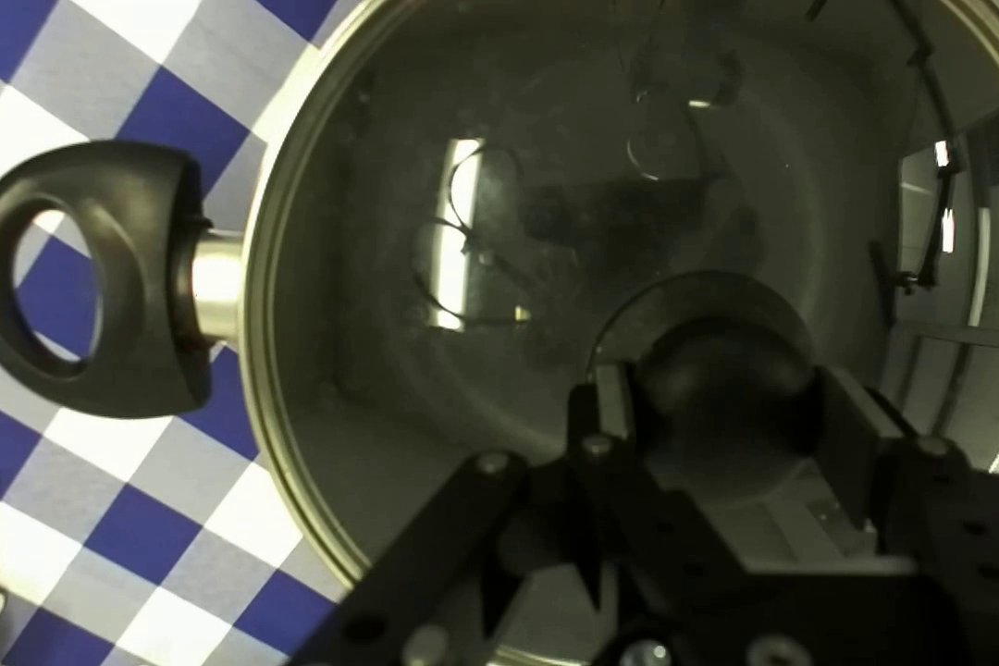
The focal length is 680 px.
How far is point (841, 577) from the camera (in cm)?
9.6
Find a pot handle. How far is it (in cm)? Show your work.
Location: (121, 183)
Opposite edges: (104, 141), (104, 415)
Apparent span = 415 − 141 = 274 px
Real span ≈ 8.3 cm
Depth = focal length × real span / apparent span = 680 × 8.3 / 274 = 20.6 cm
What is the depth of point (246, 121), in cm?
27.7
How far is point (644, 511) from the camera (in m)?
0.10
